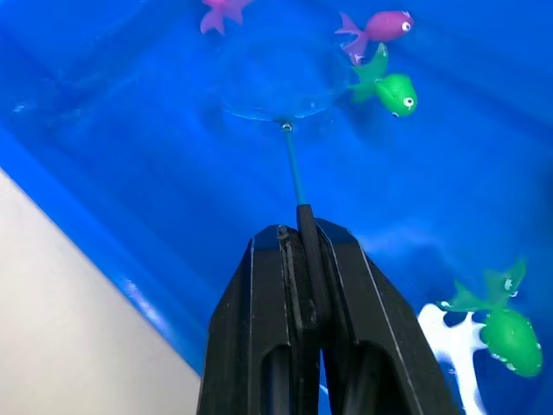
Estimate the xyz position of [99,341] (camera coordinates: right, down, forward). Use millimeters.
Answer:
(-97, 74, 186)

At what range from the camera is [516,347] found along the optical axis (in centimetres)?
12.8

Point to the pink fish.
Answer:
[379,29]

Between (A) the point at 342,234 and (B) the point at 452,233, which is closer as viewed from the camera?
(A) the point at 342,234

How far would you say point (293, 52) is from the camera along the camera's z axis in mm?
197

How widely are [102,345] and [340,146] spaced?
0.17 metres

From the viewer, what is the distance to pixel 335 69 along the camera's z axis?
0.19 metres

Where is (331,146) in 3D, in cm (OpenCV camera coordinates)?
(2.9, -3.2, 18.0)

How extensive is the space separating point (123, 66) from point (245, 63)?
0.240 ft

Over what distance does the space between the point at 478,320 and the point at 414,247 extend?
0.04 m

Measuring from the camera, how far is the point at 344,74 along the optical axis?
18.6 cm

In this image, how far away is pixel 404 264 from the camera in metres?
0.16

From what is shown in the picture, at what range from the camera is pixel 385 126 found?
0.18 metres

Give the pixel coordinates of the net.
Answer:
[278, 84]

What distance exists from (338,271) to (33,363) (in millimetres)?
206

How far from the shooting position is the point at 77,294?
19.5cm

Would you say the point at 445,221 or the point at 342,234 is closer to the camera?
the point at 342,234

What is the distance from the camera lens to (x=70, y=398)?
182mm
